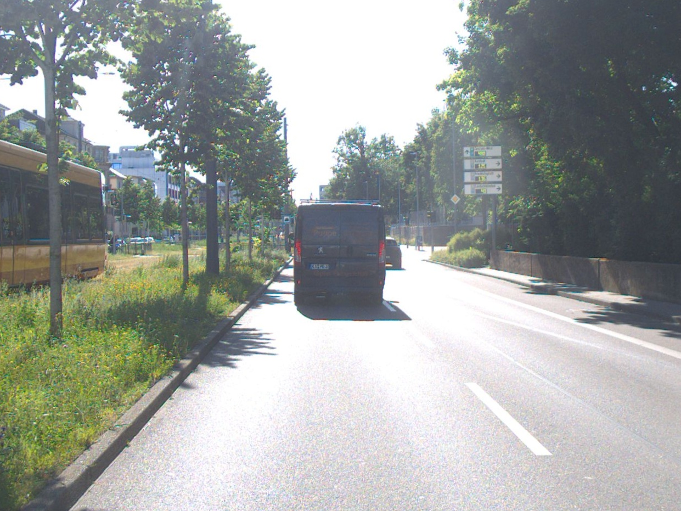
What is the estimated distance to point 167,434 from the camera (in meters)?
6.89

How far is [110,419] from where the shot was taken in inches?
268

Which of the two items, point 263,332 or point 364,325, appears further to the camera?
point 364,325

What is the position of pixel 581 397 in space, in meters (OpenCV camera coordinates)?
(2.31, 1.30, 8.54)

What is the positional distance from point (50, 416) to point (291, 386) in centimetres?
307

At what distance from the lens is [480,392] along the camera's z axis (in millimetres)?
8758

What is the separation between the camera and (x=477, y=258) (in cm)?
4066

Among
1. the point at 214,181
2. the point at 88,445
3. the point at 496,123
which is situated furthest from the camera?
the point at 496,123

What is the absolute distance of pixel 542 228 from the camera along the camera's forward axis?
3545cm

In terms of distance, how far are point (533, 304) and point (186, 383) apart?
1239cm

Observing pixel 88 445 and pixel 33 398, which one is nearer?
pixel 88 445

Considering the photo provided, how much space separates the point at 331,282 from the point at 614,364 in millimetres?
8887

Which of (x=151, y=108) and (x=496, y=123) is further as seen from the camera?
(x=496, y=123)

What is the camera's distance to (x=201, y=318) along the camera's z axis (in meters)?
13.9

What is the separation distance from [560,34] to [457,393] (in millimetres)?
14603

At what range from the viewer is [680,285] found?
1870 cm

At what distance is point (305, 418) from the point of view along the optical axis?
24.8 ft

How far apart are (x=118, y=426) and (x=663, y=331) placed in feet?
34.0

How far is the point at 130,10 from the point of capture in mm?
9755

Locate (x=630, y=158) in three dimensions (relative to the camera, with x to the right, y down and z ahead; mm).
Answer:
(9112, -2917, 27870)

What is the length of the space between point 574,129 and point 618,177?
495cm

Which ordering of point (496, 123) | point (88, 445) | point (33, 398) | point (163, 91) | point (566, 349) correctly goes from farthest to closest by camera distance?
point (496, 123) → point (163, 91) → point (566, 349) → point (33, 398) → point (88, 445)

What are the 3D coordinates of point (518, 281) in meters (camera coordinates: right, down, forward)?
(5.88, 0.82, 29.27)
